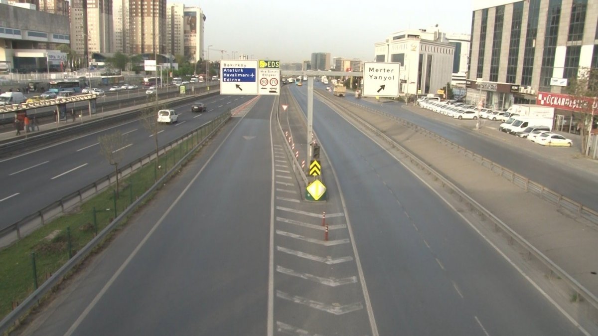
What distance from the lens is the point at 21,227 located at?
17656mm

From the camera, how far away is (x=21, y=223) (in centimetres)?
1738

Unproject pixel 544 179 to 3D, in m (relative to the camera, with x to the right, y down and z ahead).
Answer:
(13.97, 0.64, 28.89)

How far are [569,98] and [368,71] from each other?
82.1 feet

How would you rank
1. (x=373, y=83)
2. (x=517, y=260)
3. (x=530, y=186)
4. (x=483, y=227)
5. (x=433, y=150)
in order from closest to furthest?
1. (x=517, y=260)
2. (x=483, y=227)
3. (x=530, y=186)
4. (x=373, y=83)
5. (x=433, y=150)

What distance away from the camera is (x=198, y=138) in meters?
40.1

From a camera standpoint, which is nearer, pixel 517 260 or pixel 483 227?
pixel 517 260

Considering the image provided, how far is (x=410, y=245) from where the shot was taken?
17.0 m

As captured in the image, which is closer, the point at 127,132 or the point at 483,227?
the point at 483,227

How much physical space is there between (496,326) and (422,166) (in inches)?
782

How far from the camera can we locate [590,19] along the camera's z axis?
56.8 metres

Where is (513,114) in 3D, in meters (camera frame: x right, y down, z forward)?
(25.18, -6.29, 59.69)

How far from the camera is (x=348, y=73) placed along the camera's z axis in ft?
93.8

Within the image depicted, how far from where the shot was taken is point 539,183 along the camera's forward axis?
89.9ft

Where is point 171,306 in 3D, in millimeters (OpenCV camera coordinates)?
(-2983, 3239, 11867)

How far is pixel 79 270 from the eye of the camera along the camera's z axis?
559 inches

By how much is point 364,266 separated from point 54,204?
12418 mm

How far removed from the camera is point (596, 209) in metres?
22.4

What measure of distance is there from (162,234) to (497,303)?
1092 centimetres

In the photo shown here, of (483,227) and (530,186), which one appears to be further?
(530,186)

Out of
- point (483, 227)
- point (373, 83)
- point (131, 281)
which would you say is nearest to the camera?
point (131, 281)

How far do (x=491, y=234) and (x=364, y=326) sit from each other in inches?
367

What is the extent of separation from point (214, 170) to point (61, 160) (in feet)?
32.7
